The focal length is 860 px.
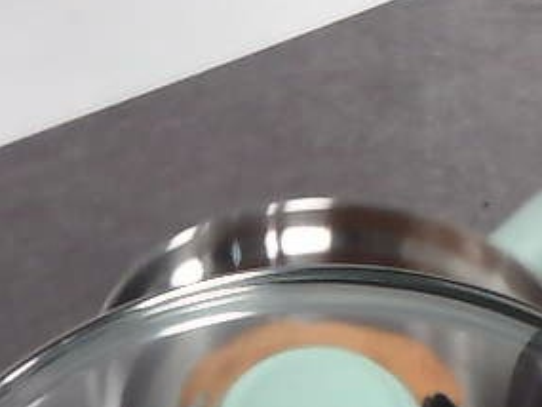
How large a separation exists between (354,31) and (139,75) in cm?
22.5

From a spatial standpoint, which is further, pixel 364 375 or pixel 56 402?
pixel 56 402

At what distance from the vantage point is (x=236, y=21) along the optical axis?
74.3 cm

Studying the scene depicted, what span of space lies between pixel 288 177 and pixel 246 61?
0.188 metres

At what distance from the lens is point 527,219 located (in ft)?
1.189

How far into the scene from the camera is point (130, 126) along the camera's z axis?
660mm

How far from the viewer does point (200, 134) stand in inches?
25.70

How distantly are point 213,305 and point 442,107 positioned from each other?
535 mm

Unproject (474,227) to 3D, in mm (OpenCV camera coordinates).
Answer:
(133, 16, 559)

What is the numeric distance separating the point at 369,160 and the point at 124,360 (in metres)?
0.457

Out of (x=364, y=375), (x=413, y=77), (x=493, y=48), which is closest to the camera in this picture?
(x=364, y=375)

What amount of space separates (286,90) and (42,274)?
280 millimetres

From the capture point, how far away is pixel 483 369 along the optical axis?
18.5 centimetres

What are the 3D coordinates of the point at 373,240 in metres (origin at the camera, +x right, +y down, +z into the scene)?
(0.039, 0.014, 0.326)

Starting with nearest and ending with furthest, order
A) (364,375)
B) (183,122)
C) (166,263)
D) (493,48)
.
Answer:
(364,375), (166,263), (183,122), (493,48)

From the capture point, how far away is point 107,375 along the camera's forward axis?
0.183 meters

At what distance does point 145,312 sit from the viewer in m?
0.188

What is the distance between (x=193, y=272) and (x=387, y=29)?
0.554 metres

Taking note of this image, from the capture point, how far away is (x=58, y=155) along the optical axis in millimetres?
628

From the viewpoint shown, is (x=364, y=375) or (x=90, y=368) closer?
(x=364, y=375)

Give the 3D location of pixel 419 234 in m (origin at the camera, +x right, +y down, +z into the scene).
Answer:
(0.056, 0.012, 0.322)

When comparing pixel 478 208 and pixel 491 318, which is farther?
pixel 478 208

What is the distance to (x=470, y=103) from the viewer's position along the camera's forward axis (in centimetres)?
69.9
